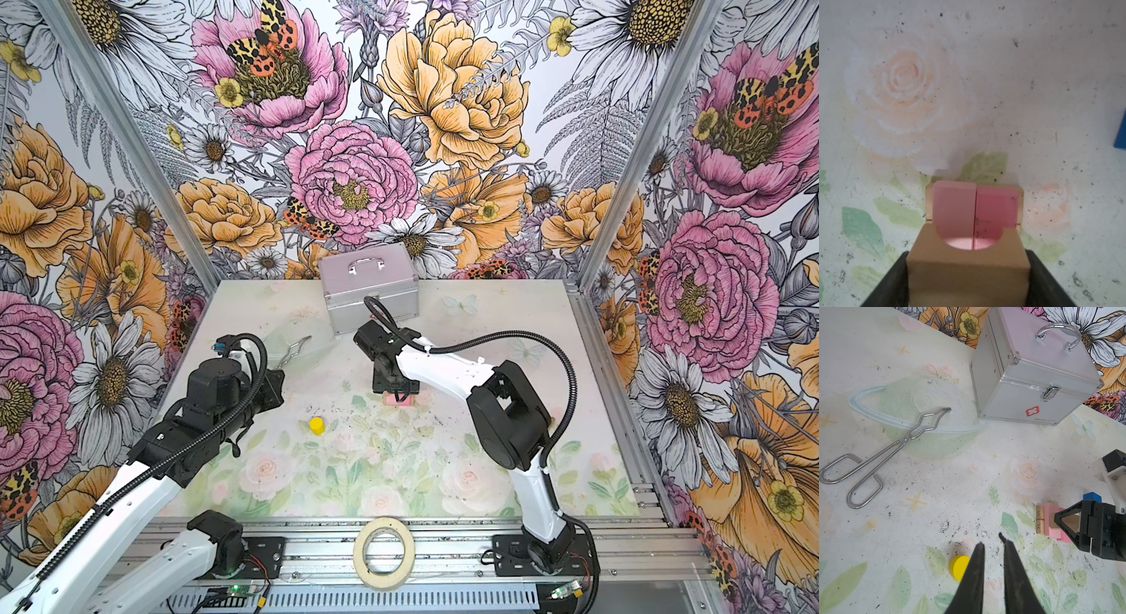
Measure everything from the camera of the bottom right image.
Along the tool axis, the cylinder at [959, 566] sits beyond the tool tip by 9 cm.
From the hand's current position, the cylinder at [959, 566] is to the left.
